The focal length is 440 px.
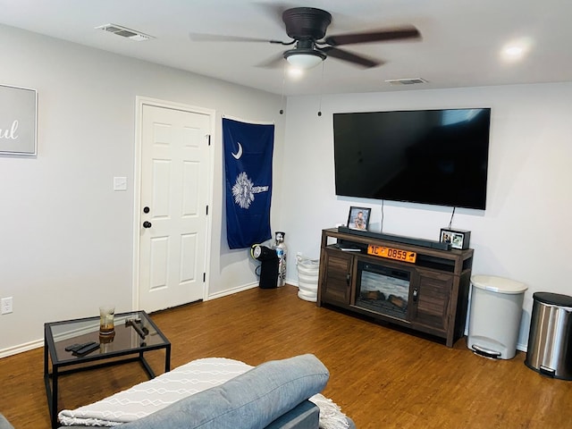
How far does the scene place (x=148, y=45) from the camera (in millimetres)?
3332

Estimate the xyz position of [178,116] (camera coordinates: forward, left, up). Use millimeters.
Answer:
(4277, 1057, 960)

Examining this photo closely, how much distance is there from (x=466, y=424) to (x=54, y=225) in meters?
3.30

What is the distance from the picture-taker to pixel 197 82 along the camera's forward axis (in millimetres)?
4398

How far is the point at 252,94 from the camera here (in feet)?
16.5

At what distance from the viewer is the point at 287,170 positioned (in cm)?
563

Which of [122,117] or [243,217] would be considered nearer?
[122,117]

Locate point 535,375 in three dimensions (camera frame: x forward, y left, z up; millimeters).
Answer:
(3486, -1998, -1290)

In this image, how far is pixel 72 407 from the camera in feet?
8.77

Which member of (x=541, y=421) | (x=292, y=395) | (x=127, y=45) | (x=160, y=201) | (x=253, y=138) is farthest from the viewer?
(x=253, y=138)

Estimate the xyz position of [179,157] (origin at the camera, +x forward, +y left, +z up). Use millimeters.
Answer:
(4352, 1066, 566)

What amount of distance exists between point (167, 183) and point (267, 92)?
1777 mm

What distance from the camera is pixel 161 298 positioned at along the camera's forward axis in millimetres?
4406

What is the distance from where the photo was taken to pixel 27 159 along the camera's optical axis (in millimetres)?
3260

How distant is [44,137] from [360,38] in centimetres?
245

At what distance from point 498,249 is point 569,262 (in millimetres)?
573

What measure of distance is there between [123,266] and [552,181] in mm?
3911

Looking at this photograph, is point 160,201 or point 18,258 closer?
point 18,258

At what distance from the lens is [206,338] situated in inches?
151

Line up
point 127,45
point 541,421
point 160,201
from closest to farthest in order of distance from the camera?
point 541,421, point 127,45, point 160,201

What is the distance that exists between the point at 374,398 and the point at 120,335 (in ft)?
5.75

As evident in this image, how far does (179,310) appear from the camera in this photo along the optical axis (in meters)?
4.51

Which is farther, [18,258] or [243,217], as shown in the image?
[243,217]
